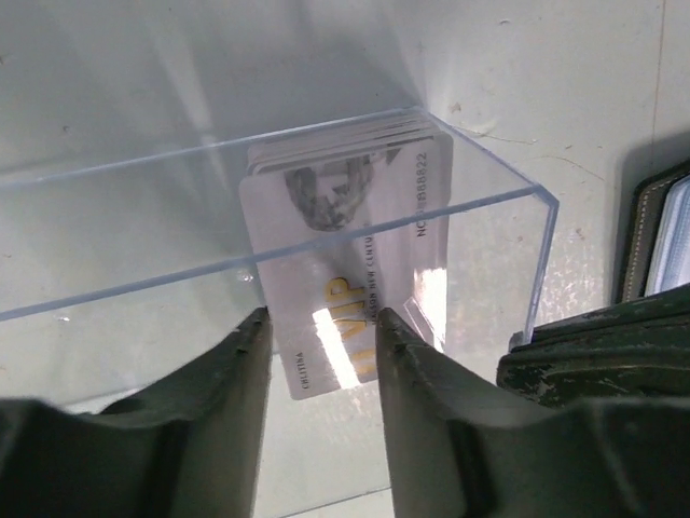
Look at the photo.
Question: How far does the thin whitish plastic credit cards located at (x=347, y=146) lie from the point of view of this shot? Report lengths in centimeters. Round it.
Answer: The camera is 13 cm from the thin whitish plastic credit cards located at (x=347, y=146).

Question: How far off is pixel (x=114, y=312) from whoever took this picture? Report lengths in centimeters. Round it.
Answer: About 15 cm from the camera.

